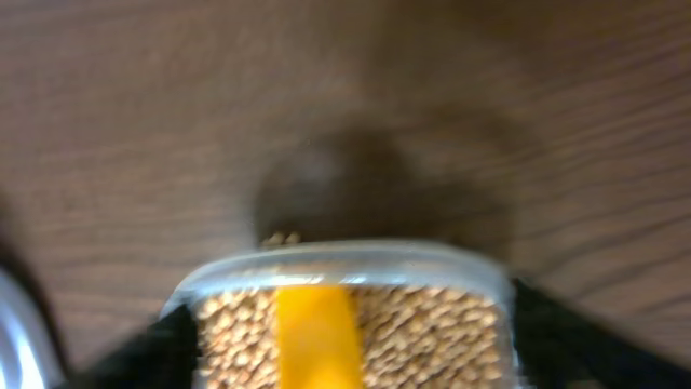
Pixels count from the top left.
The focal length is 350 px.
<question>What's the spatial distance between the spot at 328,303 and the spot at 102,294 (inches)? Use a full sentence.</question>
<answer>The Euclidean distance from the spot at 328,303 to the spot at 102,294 measures 7.5in.</answer>
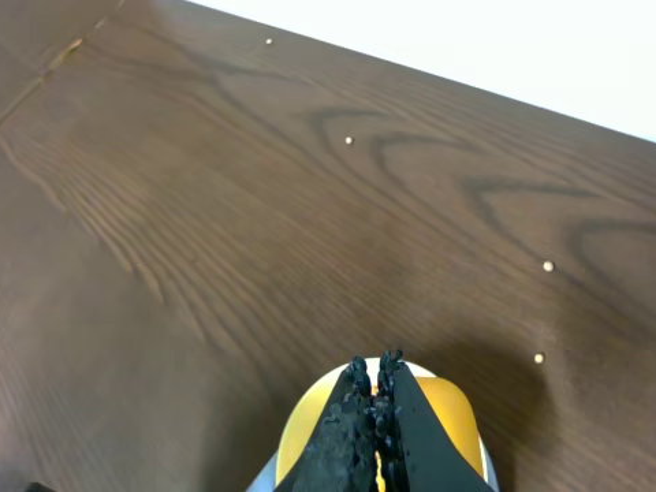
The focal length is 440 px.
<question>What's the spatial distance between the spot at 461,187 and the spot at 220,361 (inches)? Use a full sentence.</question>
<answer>The Euclidean distance from the spot at 461,187 to the spot at 220,361 measures 10.4in.</answer>
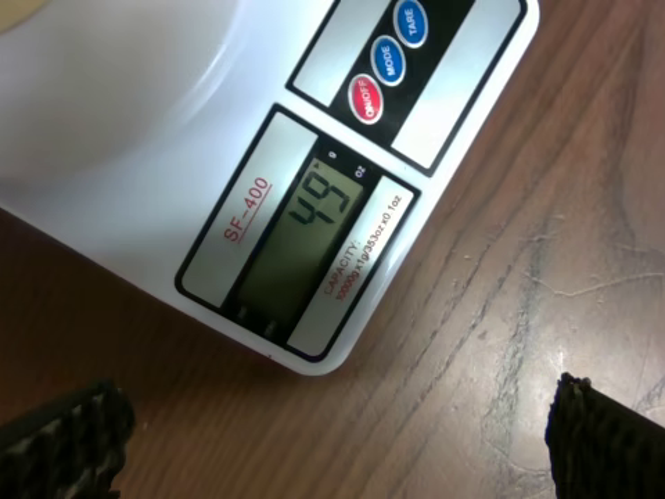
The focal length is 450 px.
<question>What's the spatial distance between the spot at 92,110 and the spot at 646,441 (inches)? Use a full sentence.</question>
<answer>The Euclidean distance from the spot at 92,110 to the spot at 646,441 measures 5.9in.</answer>
